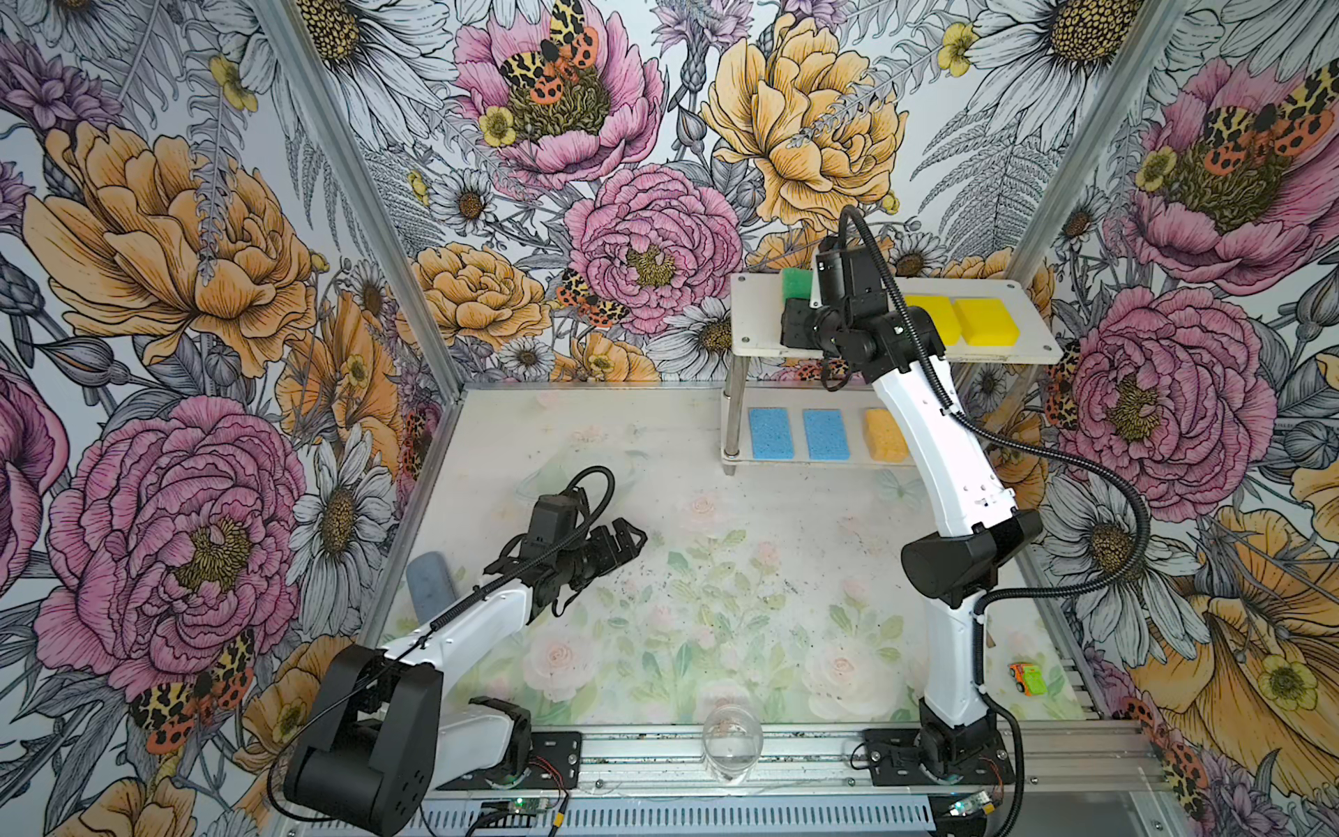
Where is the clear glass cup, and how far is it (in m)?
(732, 738), 0.783 m
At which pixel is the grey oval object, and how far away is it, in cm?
(430, 582), 90.6 cm
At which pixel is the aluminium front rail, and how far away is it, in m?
(618, 762), 0.765 m
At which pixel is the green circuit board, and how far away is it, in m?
(980, 799), 0.721 m
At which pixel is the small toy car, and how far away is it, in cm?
(1029, 679), 80.5 cm
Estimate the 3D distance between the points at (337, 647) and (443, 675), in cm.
56.8
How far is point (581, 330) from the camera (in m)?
1.177
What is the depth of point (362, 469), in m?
0.936
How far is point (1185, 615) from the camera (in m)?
0.717
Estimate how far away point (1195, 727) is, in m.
0.705
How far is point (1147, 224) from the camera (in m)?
0.780
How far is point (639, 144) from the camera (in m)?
0.890
